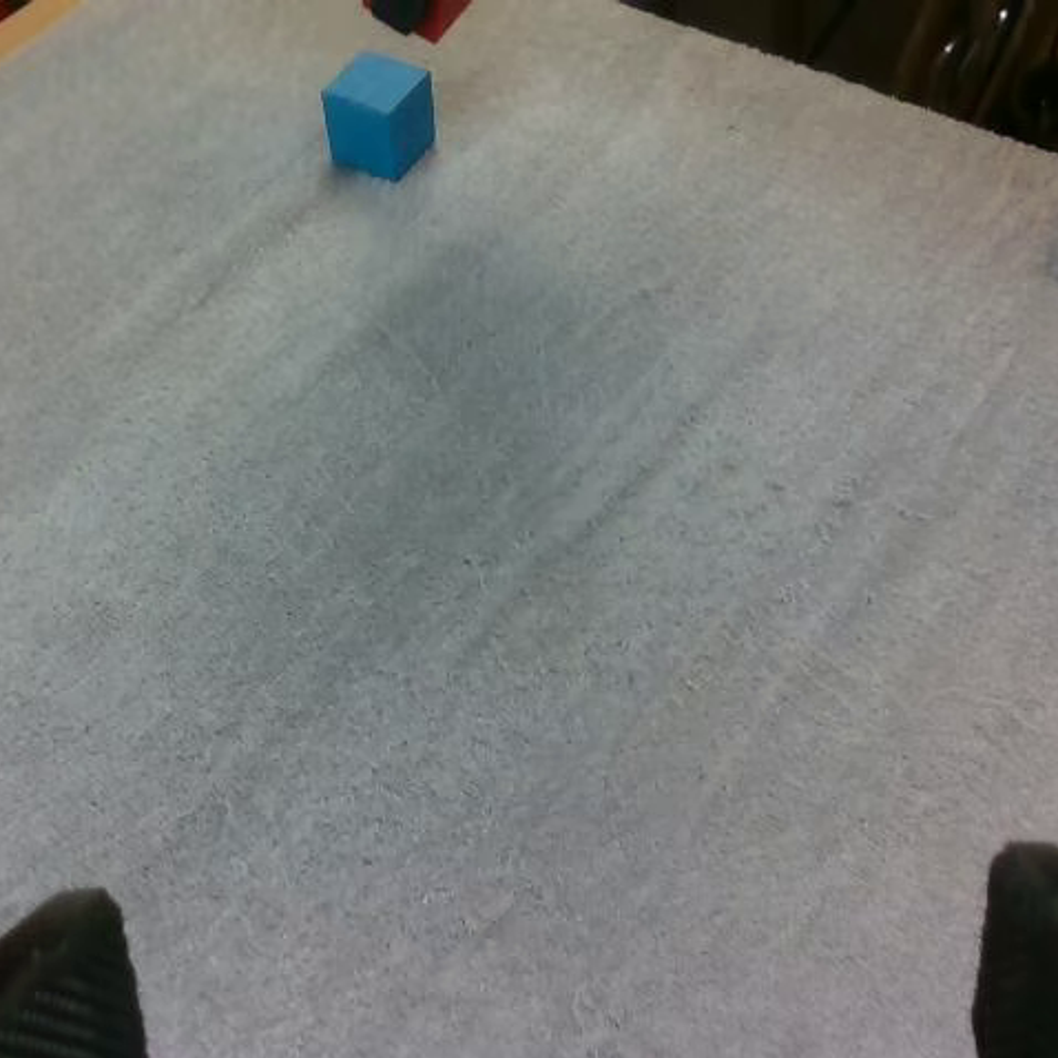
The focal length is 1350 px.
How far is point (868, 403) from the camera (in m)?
0.58
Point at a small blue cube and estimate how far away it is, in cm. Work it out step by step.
Pixel: (379, 109)
Edges: (324, 100), (434, 131)
Apparent size = sqrt((434 - 324)^2 + (131 - 100)^2) = 114 px
Real size ≈ 5.9 cm
Distance = focal length * real size / apparent size = 1350 * 5.9 / 114 = 69.9 cm
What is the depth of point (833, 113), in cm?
70.1
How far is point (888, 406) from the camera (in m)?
0.58
